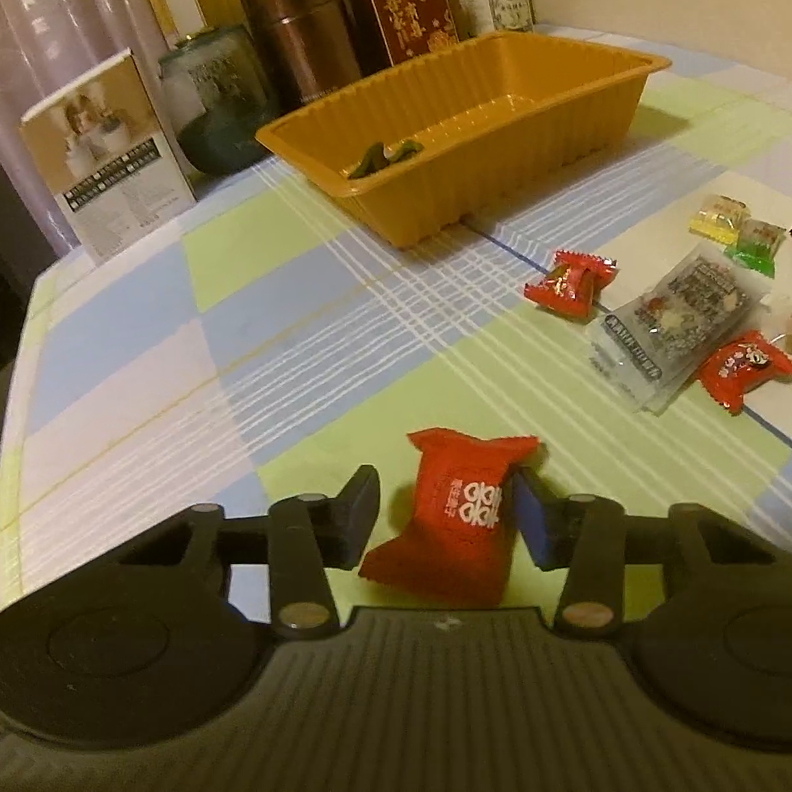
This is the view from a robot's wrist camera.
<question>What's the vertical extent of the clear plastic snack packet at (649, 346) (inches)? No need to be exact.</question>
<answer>Around 1 inch</answer>
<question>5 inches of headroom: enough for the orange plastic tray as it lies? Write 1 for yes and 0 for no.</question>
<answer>1</answer>
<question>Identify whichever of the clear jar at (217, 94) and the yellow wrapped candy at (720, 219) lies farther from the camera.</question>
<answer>The clear jar</answer>
